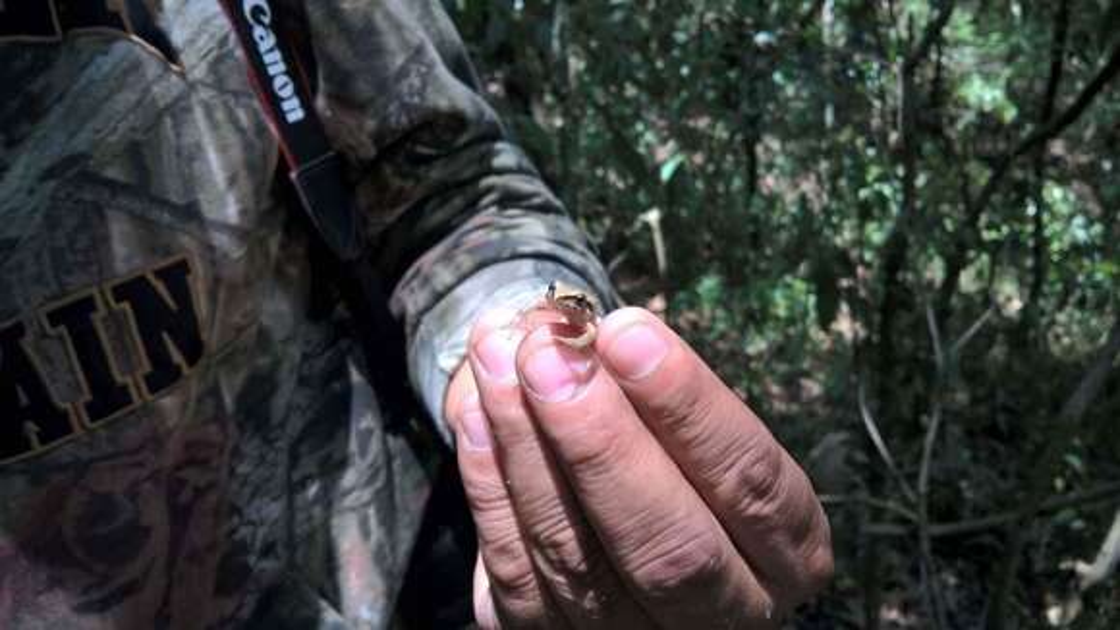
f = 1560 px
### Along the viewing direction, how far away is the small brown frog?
About 30.6 centimeters.

